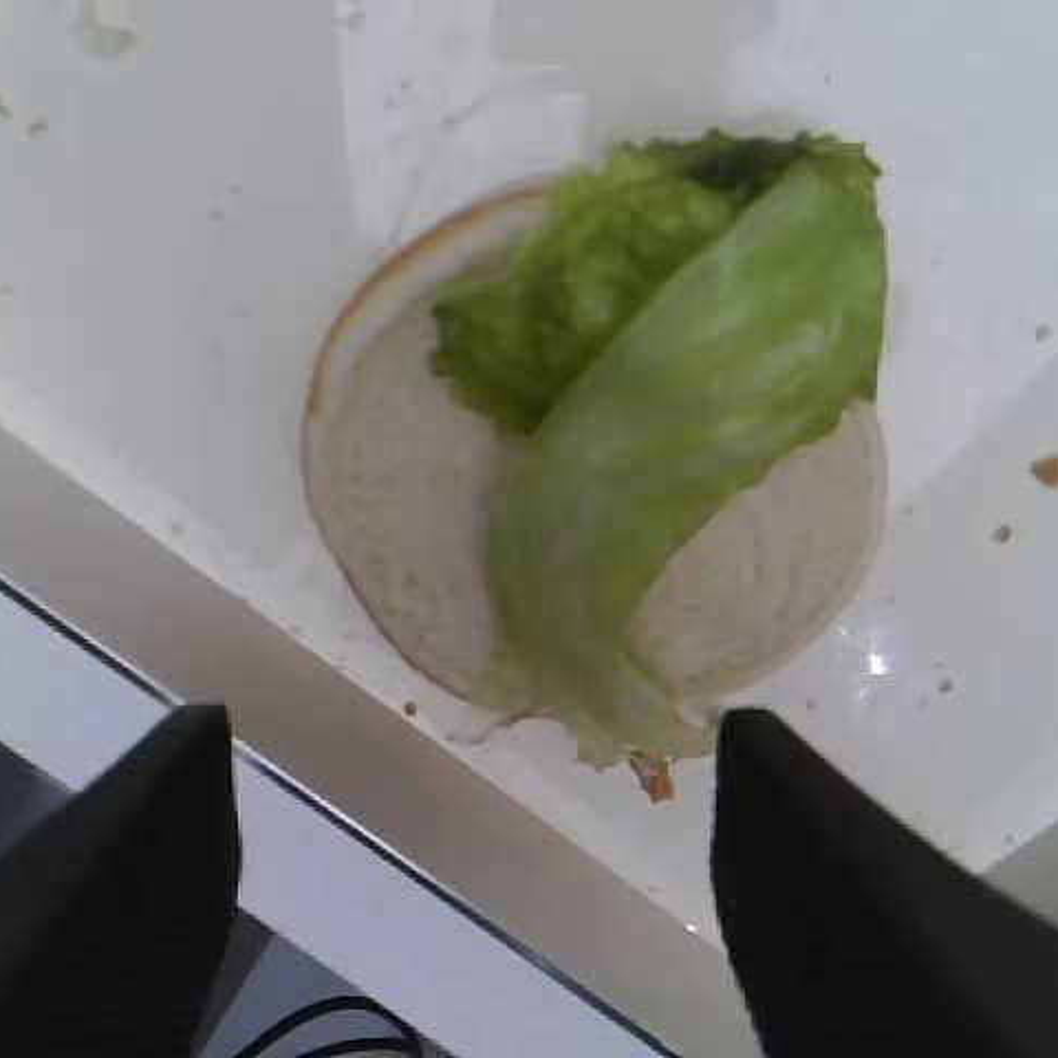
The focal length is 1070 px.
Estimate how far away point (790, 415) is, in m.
0.15
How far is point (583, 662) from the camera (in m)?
0.18
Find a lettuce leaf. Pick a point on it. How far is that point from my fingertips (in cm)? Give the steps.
Where the fingertips would meet: pixel (476, 793), depth ≈ 11.9 cm
Lettuce leaf: pixel (748, 347), depth ≈ 14.3 cm
Ahead = object depth − fingertip depth = 14.3 − 11.9 = 2.4 cm
Right of the fingertips ≈ 3.6 cm
Down from the fingertips ≈ -5.3 cm
Total distance = √(ahead² + right² + down²) = √(2.4² + 3.6² + (-5.3)²) = 6.8 cm
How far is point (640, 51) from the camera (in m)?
0.16
